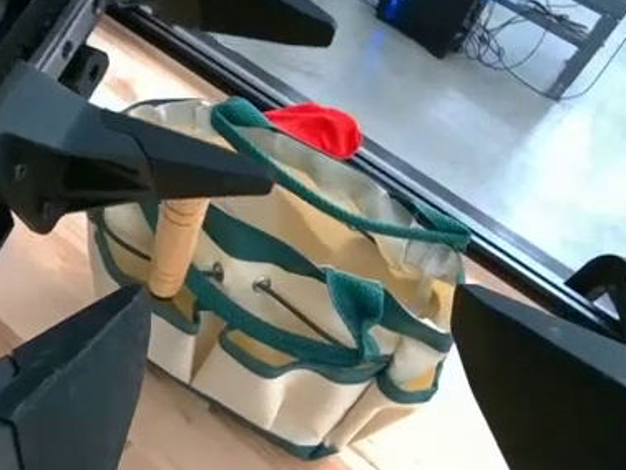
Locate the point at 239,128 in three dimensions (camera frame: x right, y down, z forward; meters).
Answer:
(-0.041, -0.059, 0.294)

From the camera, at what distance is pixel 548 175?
8.467 ft

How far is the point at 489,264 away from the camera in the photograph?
508 millimetres

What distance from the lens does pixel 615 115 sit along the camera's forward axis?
10.542ft

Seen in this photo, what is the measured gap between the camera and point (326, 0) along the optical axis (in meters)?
3.04

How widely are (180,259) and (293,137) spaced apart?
10.8cm

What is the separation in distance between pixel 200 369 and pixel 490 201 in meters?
2.16

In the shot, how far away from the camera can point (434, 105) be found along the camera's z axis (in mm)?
2662

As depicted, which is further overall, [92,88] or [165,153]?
[92,88]

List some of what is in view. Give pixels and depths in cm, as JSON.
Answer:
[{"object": "gardening bag", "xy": [284, 334], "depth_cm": 24.9}]

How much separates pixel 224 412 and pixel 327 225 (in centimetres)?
13.8

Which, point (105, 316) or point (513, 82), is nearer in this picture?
point (105, 316)

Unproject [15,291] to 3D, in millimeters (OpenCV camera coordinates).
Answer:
(-197, 38, 338)

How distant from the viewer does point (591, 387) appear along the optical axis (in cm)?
7.4

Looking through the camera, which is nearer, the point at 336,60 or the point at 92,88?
the point at 92,88

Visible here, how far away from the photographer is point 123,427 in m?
0.09

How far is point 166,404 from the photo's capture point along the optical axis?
0.33 metres

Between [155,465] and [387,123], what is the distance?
7.344 feet
